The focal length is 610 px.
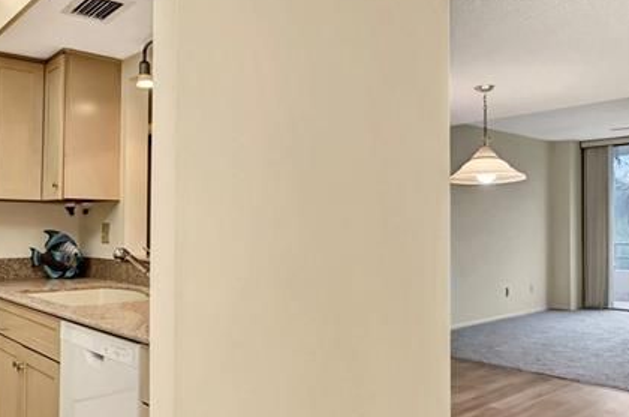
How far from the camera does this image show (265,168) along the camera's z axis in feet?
4.79

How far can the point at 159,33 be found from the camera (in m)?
1.37

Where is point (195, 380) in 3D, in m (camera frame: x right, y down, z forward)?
(-0.26, 0.38, 1.31)

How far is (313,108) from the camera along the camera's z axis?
156 cm

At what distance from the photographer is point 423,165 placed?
6.08 ft

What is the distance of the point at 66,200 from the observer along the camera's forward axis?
3.33 meters

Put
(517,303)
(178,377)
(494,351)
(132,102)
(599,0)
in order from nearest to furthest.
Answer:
(178,377)
(599,0)
(132,102)
(494,351)
(517,303)

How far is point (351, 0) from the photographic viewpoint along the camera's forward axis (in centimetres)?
166

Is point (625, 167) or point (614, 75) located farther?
point (625, 167)

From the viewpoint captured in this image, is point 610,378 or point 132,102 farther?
point 610,378

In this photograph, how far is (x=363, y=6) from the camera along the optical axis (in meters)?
1.69

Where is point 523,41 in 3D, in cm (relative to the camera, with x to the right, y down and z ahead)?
(116, -91, 345)

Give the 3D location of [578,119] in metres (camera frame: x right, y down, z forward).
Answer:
(2.93, -0.96, 6.85)

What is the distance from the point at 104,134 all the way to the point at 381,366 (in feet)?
7.69

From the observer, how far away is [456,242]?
715 centimetres

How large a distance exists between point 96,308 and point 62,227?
1584mm

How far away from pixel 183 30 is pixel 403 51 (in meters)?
0.72

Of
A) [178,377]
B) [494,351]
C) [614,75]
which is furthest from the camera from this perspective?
[494,351]

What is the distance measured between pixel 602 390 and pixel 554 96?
230 cm

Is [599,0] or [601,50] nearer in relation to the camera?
[599,0]

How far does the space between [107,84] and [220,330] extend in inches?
95.9

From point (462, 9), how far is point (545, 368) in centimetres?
336

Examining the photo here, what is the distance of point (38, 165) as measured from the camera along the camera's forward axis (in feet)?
11.1
